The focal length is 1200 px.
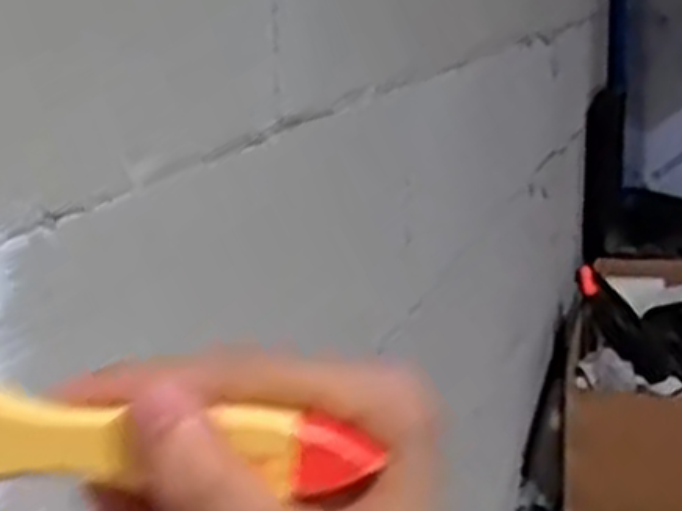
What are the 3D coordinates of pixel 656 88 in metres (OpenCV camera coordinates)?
(0.691, -0.367, 2.589)

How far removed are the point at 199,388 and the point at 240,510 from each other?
1.21 inches

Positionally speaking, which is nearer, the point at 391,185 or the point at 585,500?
the point at 391,185

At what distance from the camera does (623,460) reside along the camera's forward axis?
1493mm

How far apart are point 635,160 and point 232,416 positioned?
8.180 feet

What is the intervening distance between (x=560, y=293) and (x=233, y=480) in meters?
1.673

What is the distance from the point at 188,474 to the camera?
29.0 centimetres

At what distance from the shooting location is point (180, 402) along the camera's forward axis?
292 millimetres

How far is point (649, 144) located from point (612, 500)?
51.40 inches

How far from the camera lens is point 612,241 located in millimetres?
2384

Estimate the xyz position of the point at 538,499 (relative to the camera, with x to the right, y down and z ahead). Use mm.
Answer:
(271, 334, 1640)

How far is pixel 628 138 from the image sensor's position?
262.5cm

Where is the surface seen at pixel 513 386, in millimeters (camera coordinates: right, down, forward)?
(237, 181, 1643)

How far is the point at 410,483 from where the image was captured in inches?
12.37

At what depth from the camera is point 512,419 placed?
1.632 m

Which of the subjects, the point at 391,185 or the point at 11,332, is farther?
the point at 391,185

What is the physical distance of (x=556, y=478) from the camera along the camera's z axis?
65.50 inches

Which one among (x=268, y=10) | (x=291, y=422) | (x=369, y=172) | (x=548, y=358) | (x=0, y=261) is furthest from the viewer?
(x=548, y=358)

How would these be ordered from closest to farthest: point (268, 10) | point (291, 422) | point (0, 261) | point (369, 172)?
point (291, 422) < point (0, 261) < point (268, 10) < point (369, 172)

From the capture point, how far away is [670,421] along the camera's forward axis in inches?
56.61

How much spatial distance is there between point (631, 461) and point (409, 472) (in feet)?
4.080

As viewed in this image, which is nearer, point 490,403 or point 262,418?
point 262,418

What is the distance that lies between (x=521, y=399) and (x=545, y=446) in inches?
3.18
